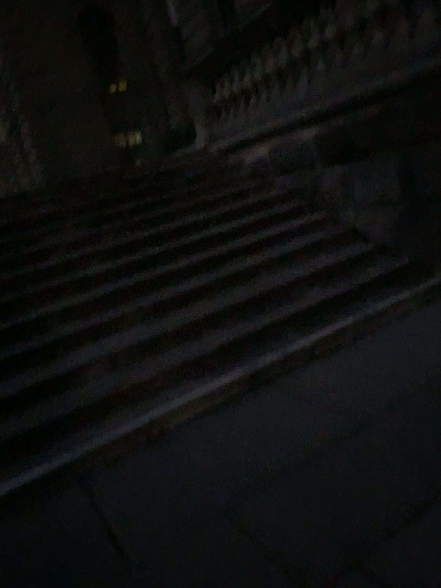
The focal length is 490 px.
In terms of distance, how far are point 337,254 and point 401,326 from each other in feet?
3.48

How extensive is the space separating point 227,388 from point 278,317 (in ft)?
2.58

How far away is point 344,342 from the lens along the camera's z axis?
11.4 ft

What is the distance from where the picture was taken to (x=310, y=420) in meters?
2.59

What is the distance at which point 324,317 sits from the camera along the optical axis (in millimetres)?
3797

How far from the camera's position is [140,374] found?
10.6 ft

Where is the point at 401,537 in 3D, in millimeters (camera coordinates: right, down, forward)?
(639, 875, 1702)

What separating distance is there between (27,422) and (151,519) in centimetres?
117

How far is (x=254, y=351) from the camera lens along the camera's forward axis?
11.5 ft

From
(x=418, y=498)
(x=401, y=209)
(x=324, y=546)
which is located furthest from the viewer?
(x=401, y=209)

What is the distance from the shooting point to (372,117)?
419cm

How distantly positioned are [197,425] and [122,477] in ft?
1.73

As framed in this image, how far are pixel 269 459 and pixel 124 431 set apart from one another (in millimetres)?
926

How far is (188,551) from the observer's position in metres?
1.90

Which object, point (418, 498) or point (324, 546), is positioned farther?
point (418, 498)

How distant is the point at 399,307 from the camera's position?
3709mm

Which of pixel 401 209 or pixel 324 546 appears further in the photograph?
pixel 401 209

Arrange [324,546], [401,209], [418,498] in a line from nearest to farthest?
[324,546]
[418,498]
[401,209]

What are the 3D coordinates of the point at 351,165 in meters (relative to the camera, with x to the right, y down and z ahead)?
(1.27, -1.18, 4.68)

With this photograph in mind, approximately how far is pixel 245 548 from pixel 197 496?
0.43 metres

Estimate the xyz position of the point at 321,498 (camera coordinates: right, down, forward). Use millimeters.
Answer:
(418, 863, 1990)

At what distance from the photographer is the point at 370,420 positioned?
2.45 meters
